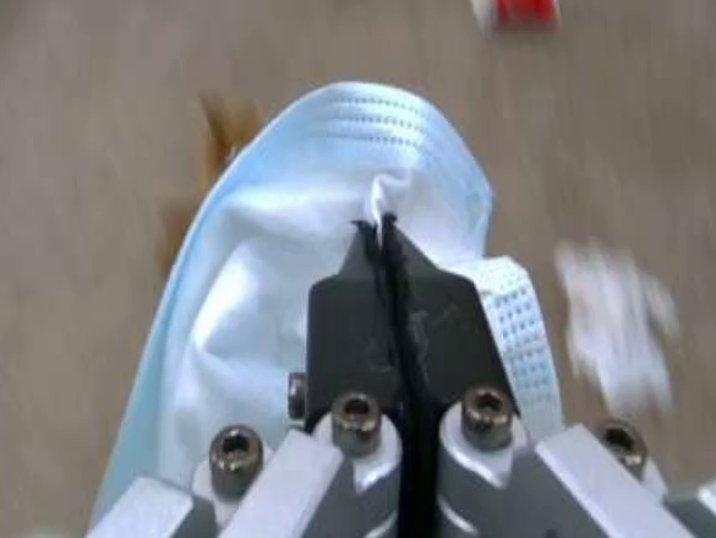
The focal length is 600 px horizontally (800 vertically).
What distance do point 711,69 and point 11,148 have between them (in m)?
0.953

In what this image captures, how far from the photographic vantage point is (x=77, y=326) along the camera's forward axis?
0.631 m

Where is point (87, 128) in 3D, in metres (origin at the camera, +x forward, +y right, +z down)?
(0.858, -0.400, -0.156)

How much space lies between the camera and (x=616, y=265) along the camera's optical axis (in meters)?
0.591

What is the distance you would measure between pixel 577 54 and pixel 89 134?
26.97 inches

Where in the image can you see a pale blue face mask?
[313,240]

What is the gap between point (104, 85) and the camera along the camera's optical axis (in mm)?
922

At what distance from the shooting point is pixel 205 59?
0.927 m

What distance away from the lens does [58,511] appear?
19.91 inches

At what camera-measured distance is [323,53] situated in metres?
0.890

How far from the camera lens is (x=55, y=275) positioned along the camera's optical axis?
682 millimetres

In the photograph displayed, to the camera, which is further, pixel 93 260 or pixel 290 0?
pixel 290 0

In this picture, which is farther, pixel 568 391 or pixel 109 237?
pixel 109 237

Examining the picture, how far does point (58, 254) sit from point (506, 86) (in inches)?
23.01

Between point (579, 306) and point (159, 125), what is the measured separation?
0.587 meters

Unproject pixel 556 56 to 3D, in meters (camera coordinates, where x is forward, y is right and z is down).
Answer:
(0.809, 0.264, -0.212)

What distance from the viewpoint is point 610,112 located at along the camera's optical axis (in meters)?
0.728
